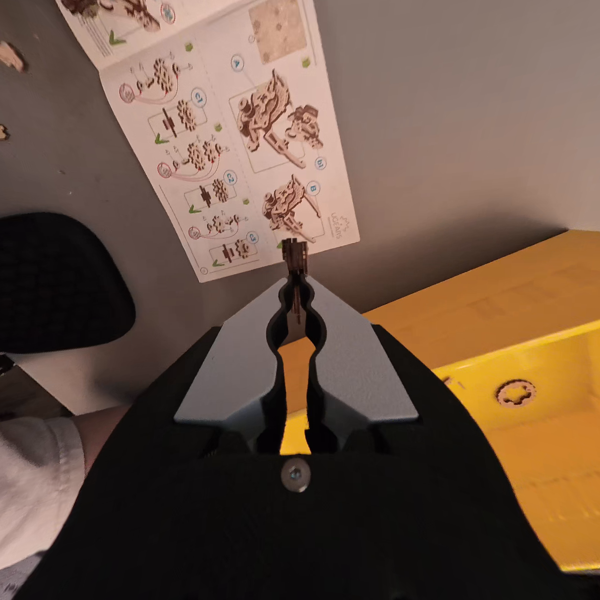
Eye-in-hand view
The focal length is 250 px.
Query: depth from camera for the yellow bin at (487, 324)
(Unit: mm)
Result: 131mm
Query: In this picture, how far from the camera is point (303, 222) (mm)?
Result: 194mm
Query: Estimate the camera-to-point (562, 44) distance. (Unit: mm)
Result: 140mm
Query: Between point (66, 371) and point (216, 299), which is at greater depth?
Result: Point (66, 371)
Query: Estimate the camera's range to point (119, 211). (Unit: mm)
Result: 204mm
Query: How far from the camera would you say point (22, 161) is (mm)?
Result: 193mm
